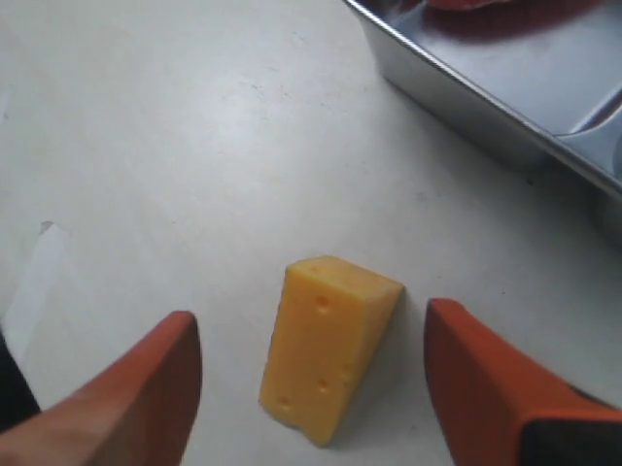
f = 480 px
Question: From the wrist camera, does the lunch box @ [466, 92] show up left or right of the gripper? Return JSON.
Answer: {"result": "right"}

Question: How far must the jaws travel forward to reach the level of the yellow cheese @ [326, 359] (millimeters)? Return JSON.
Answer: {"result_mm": 32}

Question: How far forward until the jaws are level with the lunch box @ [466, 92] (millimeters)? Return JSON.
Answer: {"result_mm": 62}

